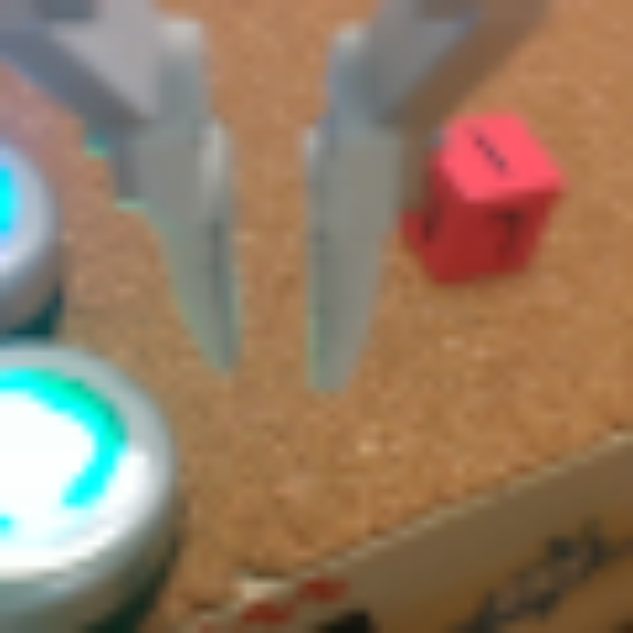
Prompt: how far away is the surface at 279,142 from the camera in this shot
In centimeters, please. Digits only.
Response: 38.1

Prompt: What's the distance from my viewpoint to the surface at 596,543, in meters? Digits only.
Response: 0.398

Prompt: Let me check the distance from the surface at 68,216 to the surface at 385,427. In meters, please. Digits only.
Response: 0.120

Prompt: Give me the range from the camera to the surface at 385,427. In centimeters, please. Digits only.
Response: 30.6

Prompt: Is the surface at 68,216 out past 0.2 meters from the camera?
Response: Yep

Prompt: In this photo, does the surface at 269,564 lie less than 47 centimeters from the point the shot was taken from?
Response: Yep

